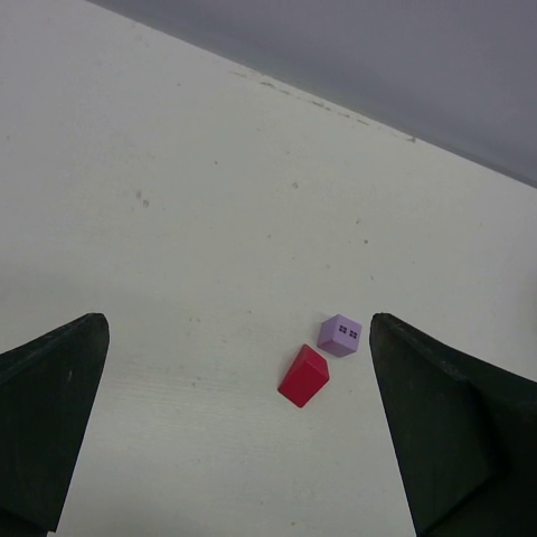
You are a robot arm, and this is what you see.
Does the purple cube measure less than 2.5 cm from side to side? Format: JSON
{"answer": false}

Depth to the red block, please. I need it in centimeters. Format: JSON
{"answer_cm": 40.0}

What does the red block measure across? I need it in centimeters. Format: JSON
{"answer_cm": 3.4}

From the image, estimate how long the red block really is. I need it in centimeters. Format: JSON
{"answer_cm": 5.1}

